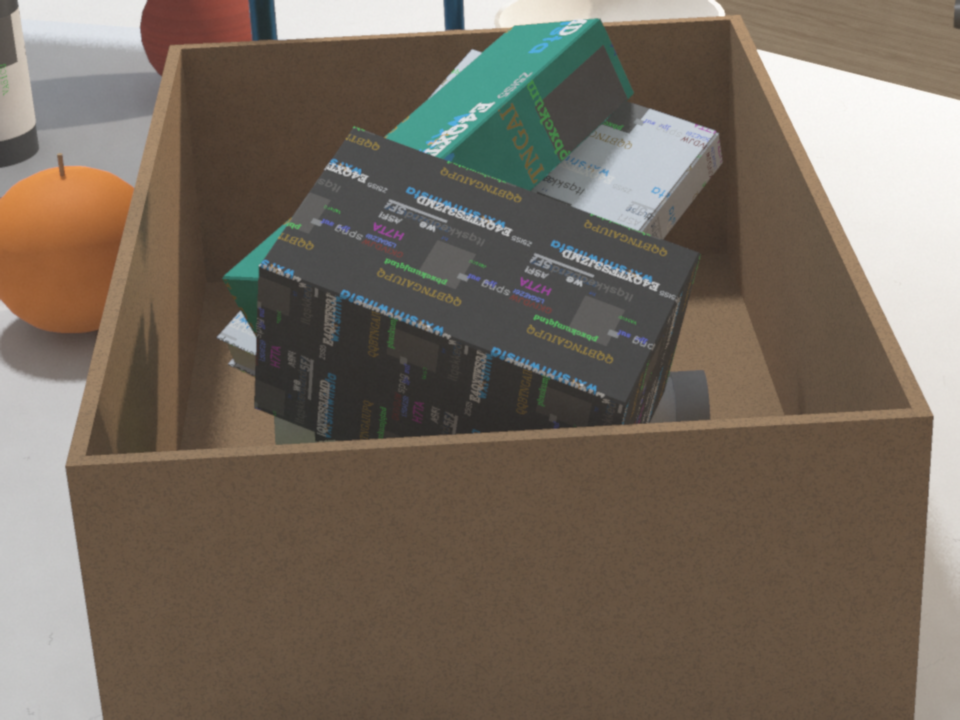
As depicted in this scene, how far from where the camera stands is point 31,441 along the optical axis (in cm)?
90.1

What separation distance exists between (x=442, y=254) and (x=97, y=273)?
1.026 ft

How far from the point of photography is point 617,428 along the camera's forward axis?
2.120 feet

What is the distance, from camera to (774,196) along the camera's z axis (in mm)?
882

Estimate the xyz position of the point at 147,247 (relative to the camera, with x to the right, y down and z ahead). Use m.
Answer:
(-0.126, -0.043, 0.816)

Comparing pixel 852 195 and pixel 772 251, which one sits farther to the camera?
pixel 852 195

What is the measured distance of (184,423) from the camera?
0.903m

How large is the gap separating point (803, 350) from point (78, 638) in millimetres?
295

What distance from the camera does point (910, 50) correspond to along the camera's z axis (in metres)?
3.127

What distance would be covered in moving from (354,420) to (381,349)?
1.58 inches

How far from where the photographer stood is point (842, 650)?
683 millimetres

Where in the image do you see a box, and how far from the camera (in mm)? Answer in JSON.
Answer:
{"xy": [459, 305], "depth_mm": 667}

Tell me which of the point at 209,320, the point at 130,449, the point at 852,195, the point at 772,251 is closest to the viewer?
the point at 130,449

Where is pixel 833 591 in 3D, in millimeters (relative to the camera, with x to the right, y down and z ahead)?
(111, 72, 673)

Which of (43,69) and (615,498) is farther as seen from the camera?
(43,69)

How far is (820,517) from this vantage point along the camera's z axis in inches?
25.98

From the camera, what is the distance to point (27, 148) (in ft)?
3.755

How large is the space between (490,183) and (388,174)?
0.110 ft
